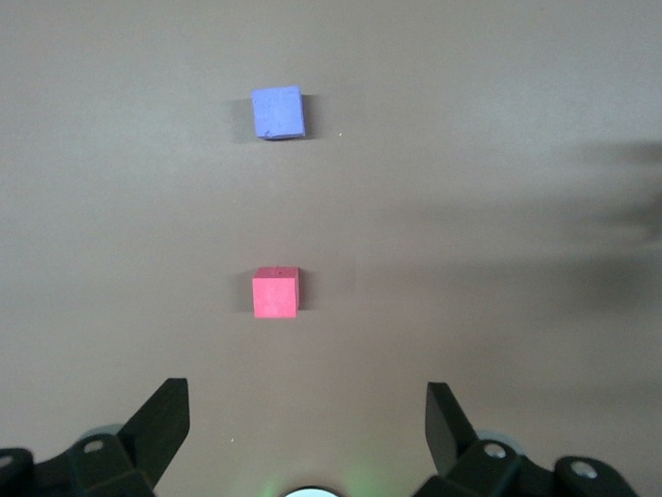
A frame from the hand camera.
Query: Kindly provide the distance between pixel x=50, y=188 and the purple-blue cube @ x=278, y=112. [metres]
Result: 0.365
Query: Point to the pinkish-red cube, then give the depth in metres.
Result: x=276, y=292, 0.568 m
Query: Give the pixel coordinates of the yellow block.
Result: Yellow block not found.
